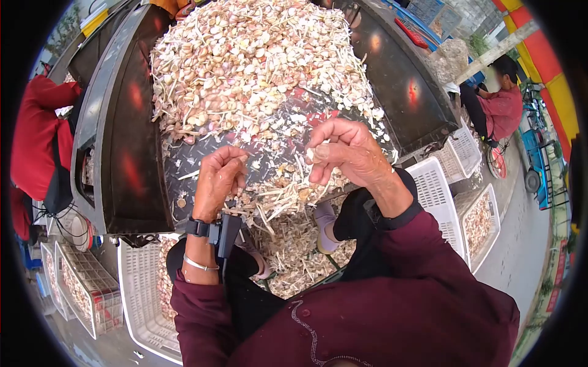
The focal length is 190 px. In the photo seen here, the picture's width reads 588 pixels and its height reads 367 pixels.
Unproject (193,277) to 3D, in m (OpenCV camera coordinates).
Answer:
(-0.165, 0.151, 0.237)

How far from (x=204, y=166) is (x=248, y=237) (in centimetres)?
52.6

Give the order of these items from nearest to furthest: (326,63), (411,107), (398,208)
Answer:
1. (398,208)
2. (411,107)
3. (326,63)

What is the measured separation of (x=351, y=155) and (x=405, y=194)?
0.125 m

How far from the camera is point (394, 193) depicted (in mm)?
259

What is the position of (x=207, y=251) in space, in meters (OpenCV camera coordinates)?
(-0.145, 0.113, 0.264)

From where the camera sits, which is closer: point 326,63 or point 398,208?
point 398,208

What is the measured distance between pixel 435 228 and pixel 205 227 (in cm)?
38.8

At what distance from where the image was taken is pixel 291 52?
45.7cm

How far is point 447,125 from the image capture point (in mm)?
321

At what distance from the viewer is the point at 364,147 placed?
23.3 centimetres

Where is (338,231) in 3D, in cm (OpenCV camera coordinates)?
(14.4, 17.5, 63.6)

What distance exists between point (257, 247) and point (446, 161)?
1.061 m

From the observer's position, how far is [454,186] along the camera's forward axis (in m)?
0.982

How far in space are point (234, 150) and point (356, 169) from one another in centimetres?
20.9

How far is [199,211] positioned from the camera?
10.24 inches

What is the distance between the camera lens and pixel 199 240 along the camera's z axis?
25.7 cm

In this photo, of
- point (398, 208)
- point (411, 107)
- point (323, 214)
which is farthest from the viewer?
point (323, 214)

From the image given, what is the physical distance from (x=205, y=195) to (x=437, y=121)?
51.6 centimetres

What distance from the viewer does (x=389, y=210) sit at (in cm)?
27.8

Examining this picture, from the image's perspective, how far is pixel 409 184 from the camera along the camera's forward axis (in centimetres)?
36.5

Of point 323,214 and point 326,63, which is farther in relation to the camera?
point 323,214

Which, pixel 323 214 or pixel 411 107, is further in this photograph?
pixel 323 214
